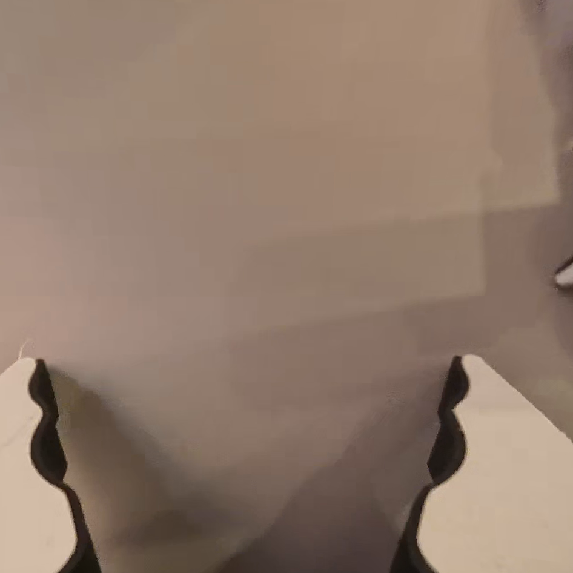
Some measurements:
Q: How far does the camera sit from the surface at (30, 158) in inches? Format: JSON
A: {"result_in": 6.0}
Q: How far is it from the surface at (493, 88) over to the surface at (307, 151) in inches? Format: JSON
A: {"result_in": 2.4}
Q: Could you work out the distance between the surface at (183, 423) and the surface at (30, 158) in inches? Format: JSON
A: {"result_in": 3.6}
